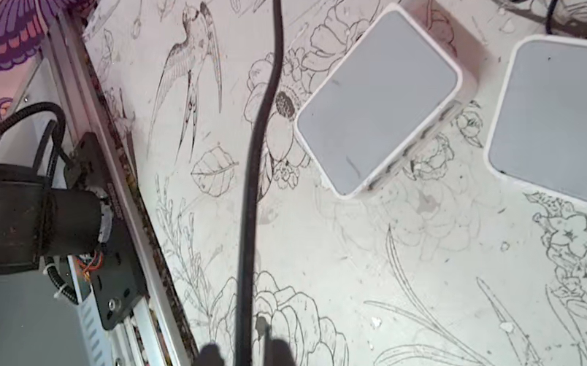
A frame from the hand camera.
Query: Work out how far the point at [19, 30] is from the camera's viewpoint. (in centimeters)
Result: From the lens, the point at [19, 30] is about 64 centimeters away.
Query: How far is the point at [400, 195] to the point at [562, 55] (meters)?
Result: distance from the point at [400, 195] to the point at [562, 55] is roughly 0.12 meters
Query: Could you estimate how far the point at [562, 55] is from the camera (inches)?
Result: The depth of the point at [562, 55] is 10 inches.
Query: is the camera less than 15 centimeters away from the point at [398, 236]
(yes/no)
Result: no
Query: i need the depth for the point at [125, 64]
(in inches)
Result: The point at [125, 64] is at a depth of 21 inches.
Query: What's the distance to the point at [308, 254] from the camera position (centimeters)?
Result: The point at [308, 254] appears at a camera distance of 36 centimeters.
